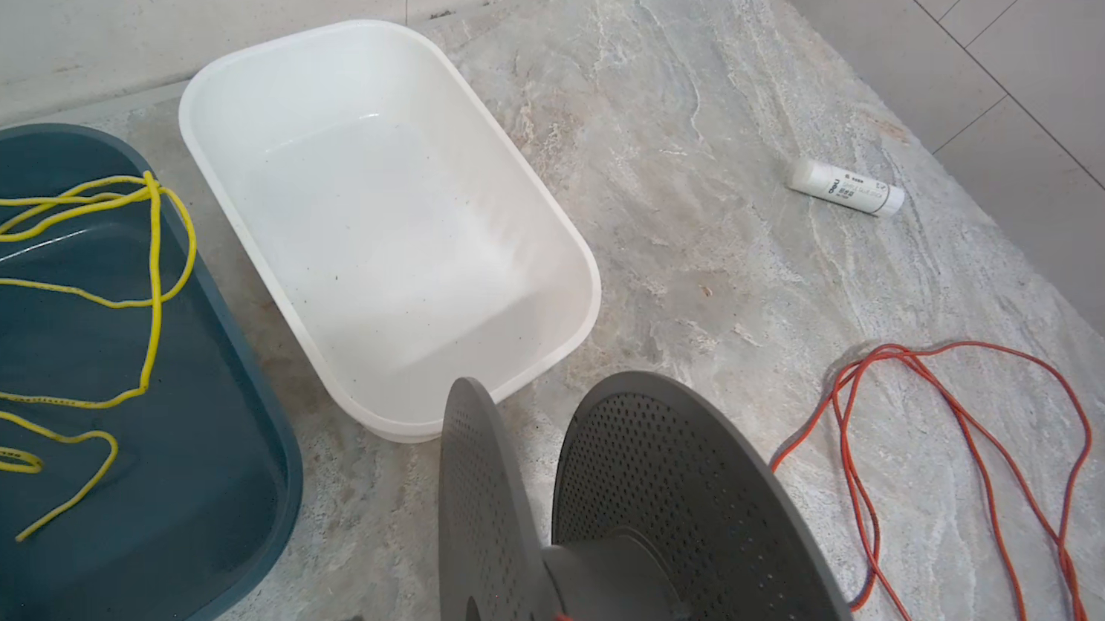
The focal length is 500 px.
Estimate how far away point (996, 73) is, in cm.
49.4
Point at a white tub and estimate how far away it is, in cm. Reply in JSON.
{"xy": [391, 215], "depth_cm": 34.4}
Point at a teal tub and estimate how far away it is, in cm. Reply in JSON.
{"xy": [276, 425], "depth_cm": 21.9}
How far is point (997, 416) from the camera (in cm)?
39.6
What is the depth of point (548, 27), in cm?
45.4
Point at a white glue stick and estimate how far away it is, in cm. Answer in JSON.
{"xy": [846, 189], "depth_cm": 42.7}
